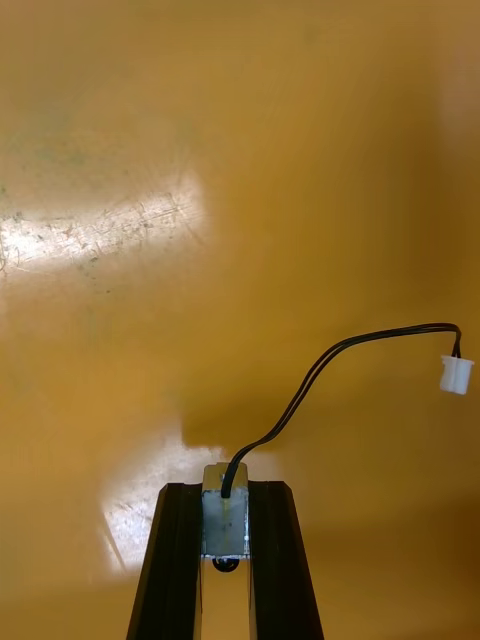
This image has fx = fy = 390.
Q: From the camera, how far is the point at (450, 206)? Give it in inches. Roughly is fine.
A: 4
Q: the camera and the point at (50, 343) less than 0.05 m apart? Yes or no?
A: no
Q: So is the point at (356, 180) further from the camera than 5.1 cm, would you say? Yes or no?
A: yes
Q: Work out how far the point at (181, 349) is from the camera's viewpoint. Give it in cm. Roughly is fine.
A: 11
